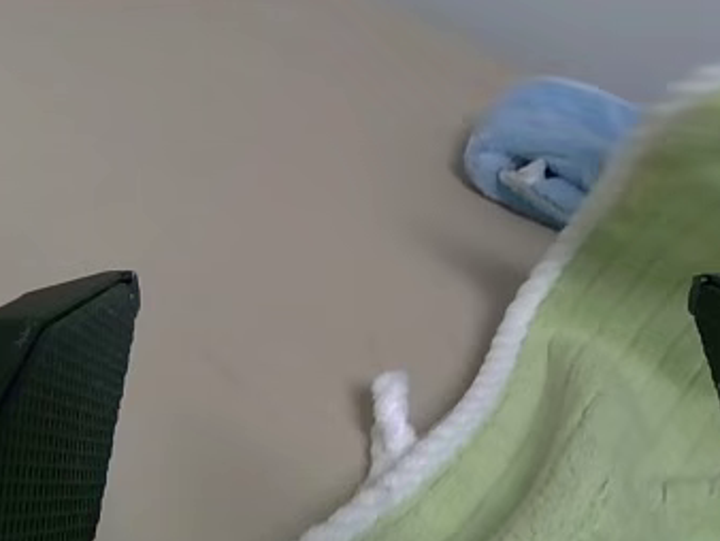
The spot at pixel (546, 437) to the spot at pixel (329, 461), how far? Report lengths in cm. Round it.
7 centimetres.

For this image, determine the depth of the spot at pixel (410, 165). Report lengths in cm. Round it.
42 centimetres.

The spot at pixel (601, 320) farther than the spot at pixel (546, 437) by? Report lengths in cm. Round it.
5 centimetres.

